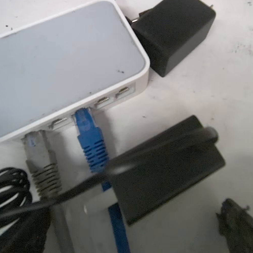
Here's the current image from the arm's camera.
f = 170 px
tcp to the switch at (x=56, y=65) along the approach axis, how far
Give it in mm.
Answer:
It's 46 millimeters.
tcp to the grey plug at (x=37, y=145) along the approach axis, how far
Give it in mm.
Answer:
It's 18 millimeters.
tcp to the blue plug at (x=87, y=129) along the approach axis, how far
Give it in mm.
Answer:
It's 23 millimeters.
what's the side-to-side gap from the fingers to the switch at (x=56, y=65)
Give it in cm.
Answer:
4.8 centimeters left or so.
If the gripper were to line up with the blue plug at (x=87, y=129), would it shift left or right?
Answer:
My answer: left.
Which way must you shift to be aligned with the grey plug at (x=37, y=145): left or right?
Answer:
From what I can see, left.
